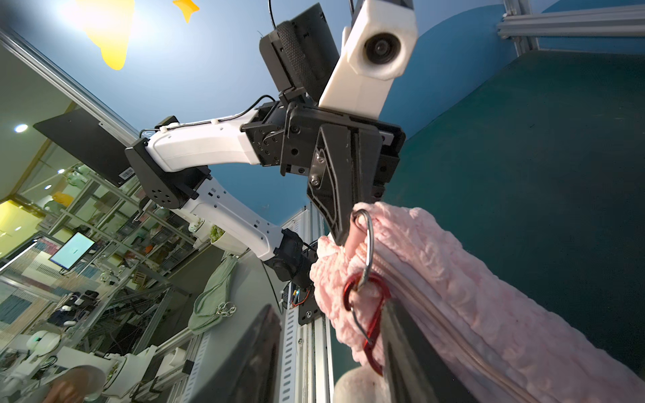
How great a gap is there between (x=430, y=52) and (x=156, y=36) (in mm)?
729

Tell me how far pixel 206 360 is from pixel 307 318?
411 millimetres

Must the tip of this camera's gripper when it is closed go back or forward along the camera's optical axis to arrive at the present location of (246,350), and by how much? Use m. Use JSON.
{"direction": "back", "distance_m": 0.025}

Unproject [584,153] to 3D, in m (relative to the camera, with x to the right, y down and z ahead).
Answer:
(0.424, -0.058, 0.364)

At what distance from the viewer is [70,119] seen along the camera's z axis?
66.4 centimetres

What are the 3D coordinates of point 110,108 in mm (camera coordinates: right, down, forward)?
(-627, -231, 669)

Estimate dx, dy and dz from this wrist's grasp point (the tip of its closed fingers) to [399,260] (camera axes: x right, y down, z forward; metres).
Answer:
(0.038, -0.019, 0.017)

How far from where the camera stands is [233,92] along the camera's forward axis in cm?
66.1

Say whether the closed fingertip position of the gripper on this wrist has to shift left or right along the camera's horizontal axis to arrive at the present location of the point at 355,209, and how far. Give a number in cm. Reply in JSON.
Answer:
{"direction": "right", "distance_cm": 1.9}

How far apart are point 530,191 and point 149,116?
95.3 cm

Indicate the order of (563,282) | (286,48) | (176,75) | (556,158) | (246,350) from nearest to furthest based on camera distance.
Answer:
(246,350) → (286,48) → (563,282) → (556,158) → (176,75)

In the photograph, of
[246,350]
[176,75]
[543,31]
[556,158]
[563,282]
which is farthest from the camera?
[176,75]

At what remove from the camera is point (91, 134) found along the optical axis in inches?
27.06

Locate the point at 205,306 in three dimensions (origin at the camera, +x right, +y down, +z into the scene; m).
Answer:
(-0.432, 0.395, 0.836)

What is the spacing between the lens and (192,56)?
613 millimetres

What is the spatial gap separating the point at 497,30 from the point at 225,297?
1.120 metres

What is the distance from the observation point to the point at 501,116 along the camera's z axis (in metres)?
0.528

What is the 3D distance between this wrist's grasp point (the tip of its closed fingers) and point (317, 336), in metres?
0.448

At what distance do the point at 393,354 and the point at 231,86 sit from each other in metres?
0.729

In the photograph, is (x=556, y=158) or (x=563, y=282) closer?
(x=563, y=282)

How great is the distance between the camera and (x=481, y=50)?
61.6 centimetres

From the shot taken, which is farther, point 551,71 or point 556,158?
point 551,71

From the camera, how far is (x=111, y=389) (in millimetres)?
757

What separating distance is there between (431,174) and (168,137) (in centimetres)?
55.1

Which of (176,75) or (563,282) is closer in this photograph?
(563,282)

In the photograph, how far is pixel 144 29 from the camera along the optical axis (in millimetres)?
579

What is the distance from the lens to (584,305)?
0.263m
